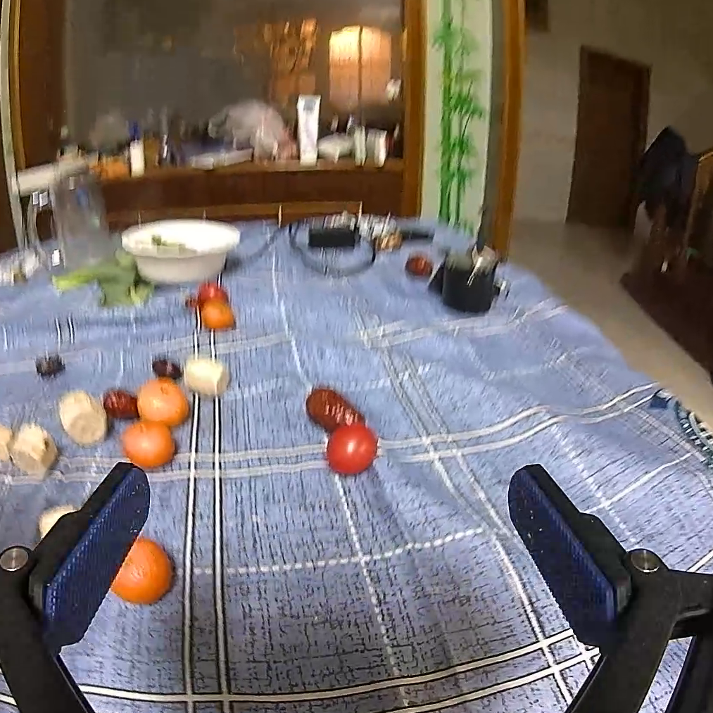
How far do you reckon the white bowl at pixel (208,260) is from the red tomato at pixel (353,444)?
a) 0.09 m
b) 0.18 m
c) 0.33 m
c
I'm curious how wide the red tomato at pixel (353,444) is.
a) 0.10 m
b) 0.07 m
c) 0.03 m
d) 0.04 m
c
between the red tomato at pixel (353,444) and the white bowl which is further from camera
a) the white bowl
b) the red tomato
a
